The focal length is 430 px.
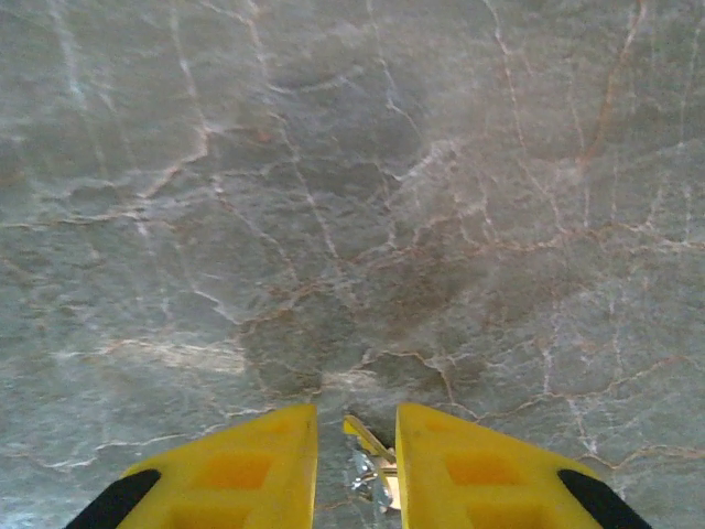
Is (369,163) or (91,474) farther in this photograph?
(91,474)

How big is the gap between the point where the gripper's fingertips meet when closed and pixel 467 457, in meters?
0.03

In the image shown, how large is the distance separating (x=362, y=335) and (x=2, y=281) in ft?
0.26

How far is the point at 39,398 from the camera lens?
102 mm

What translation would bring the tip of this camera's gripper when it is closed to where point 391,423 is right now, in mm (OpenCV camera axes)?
(8, 5, 13)

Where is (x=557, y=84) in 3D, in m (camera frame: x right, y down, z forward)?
(0.039, -0.035, 0.084)

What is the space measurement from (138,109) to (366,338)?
0.220ft

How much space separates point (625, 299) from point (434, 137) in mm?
58

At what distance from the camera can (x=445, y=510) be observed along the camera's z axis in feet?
0.18

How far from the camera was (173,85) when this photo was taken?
0.08 m

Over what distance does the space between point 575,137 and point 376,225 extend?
4.4 cm

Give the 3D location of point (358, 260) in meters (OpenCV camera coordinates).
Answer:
(0.000, 0.000, 0.094)

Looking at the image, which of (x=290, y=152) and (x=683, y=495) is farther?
(x=683, y=495)

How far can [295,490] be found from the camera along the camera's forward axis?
0.07 metres

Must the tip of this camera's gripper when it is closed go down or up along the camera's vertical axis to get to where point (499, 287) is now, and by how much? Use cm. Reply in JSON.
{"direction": "up", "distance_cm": 2.9}

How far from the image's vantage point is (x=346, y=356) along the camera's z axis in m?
0.10

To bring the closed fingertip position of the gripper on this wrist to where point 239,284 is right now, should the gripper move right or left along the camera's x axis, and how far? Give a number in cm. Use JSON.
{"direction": "left", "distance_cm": 2.6}

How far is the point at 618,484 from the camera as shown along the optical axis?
0.372 ft

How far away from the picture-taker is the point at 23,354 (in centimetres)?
9.8

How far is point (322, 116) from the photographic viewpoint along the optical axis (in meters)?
0.09

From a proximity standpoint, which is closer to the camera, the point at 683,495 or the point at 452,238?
the point at 452,238

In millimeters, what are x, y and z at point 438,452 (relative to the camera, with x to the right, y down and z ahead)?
(13, 31, 69)

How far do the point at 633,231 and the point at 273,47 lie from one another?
8.4cm

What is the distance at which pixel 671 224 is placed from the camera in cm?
9.3
